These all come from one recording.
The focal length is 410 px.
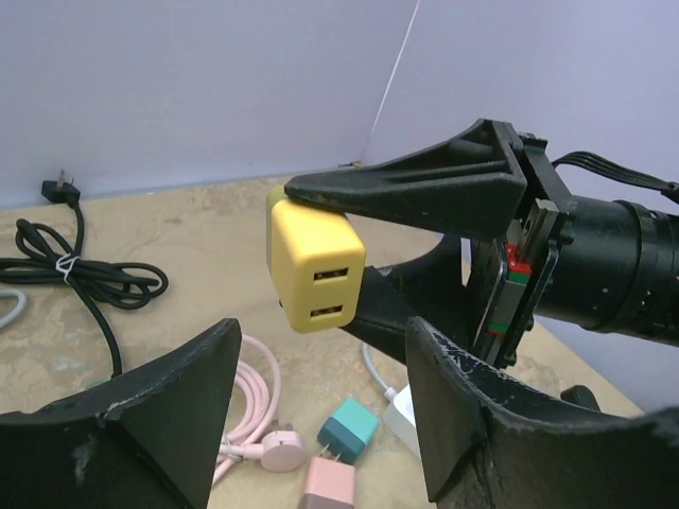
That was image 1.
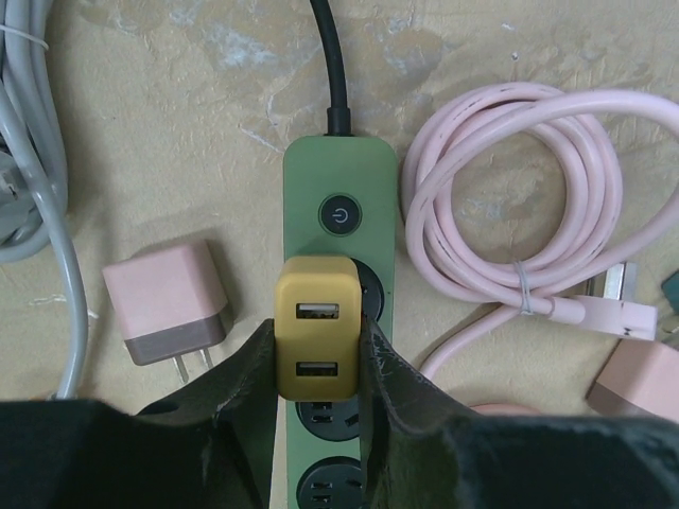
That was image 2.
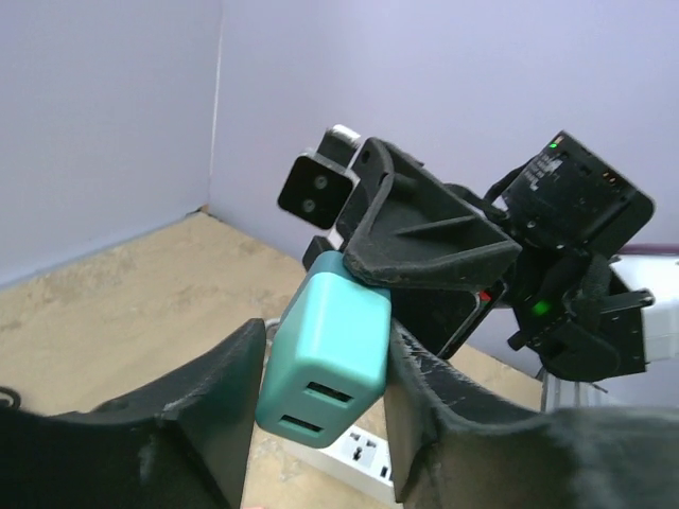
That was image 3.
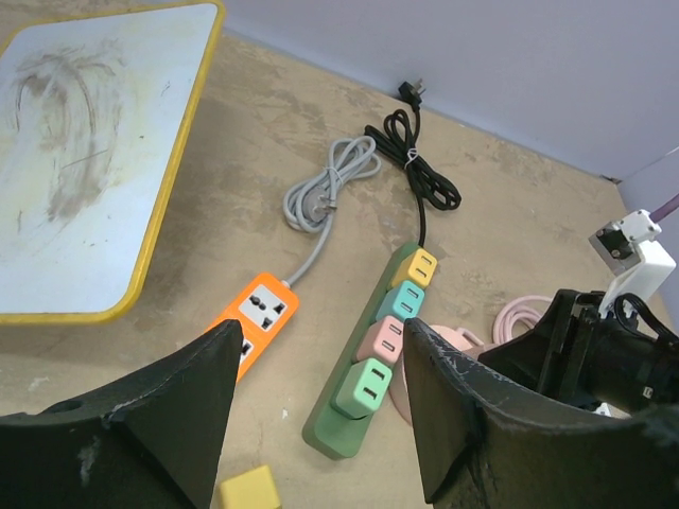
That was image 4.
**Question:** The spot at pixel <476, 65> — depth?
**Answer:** 25.2 inches

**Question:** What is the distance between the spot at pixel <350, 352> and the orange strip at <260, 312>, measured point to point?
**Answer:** 3.8 inches

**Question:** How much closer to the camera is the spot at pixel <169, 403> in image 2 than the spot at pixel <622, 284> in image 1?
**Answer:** 3.3 inches

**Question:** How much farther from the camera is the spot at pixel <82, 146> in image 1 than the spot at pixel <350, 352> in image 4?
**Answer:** 4.9 inches

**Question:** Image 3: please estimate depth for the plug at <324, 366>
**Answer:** 4.1 inches

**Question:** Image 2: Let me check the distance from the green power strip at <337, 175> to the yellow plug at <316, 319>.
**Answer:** 2.6 inches

